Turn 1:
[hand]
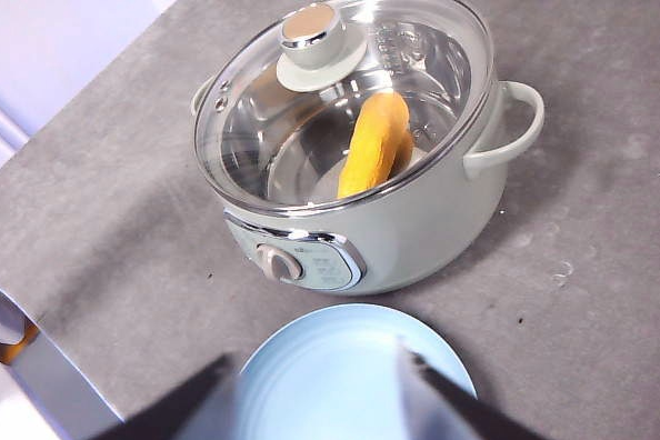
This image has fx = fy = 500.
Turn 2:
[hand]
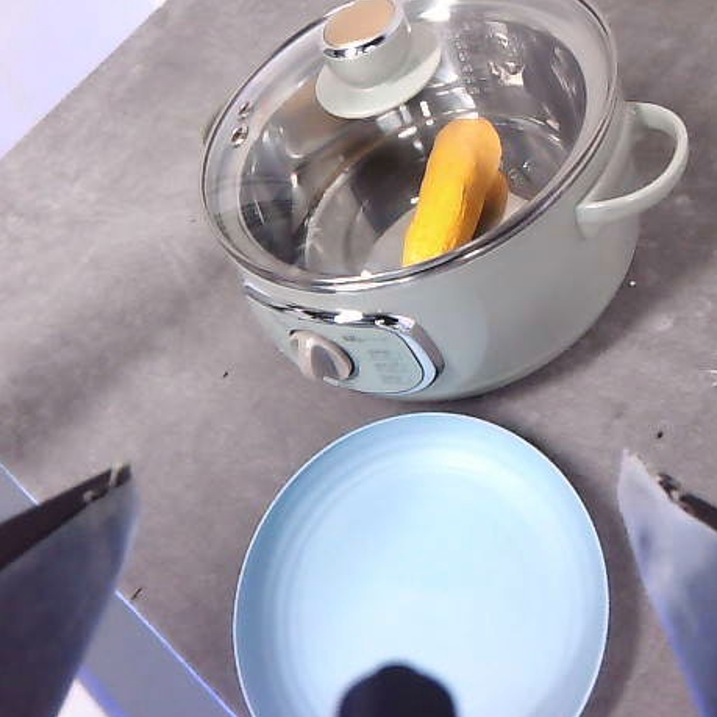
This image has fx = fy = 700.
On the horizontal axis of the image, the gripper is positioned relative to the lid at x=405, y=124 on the left.
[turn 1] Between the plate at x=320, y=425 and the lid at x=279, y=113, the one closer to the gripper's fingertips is the plate.
